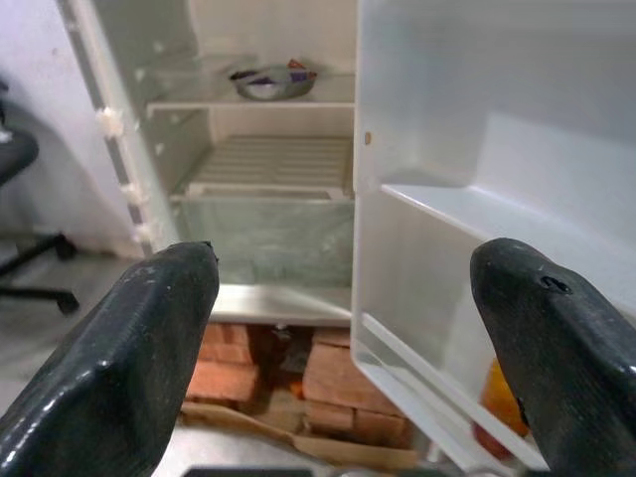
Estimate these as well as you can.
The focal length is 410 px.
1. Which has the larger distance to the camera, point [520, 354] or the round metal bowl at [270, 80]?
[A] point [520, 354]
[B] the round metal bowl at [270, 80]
B
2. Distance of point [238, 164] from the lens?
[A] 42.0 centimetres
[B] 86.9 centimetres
B
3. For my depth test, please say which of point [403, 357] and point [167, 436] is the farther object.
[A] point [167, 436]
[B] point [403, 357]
B
